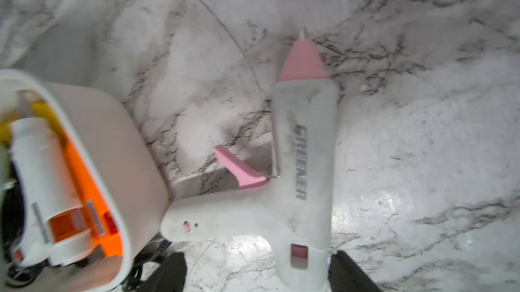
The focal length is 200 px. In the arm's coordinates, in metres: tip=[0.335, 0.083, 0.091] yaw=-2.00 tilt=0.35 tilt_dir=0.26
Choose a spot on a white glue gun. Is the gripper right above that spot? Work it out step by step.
White glue gun: at (280, 209)
Spot straight below the gripper: (274, 218)
Error right in the picture ≈ 0.004 m
Error up in the picture ≈ 0.006 m
Picture right, in the arm's axes = (cos(yaw), sin(yaw)) = (cos(-2.00), sin(-2.00)) = (-0.416, -0.909)
Picture up, in the arm's axes = (-sin(yaw), cos(yaw)) = (0.909, -0.416)
Move = error right × picture right + error up × picture up = 0.004 × (-0.416, -0.909) + 0.006 × (0.909, -0.416) = (0.004, -0.006) m
New position = tip + move = (0.335, 0.083) + (0.004, -0.006) = (0.339, 0.077) m
Distance to move = √(0.004² + (-0.006)²) = 0.007 m
Lined up (within 0.02 m)? 0.007 < 0.02, so yes
